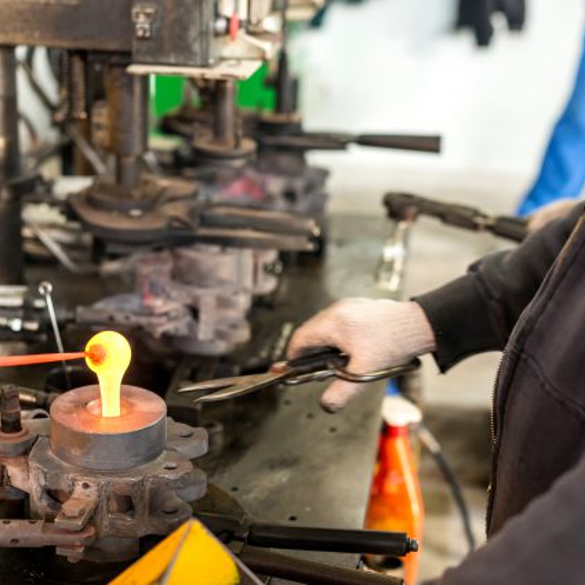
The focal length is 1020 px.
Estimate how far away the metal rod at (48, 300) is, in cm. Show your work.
Edges: (44, 281), (66, 388)
Actual size ≈ 14.1 cm
Apparent size = √((66 − 44)² + (388 − 281)²) = 109 px
Depth = focal length × actual size ÷ apparent size = 1020 × 14.1 ÷ 109 = 131.9 cm
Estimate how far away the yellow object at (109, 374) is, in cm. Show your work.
Edges: (108, 330), (108, 417)
Actual size ≈ 7.6 cm
Apparent size = 417 − 330 = 87 px
Depth = focal length × actual size ÷ apparent size = 1020 × 7.6 ÷ 87 = 89.1 cm
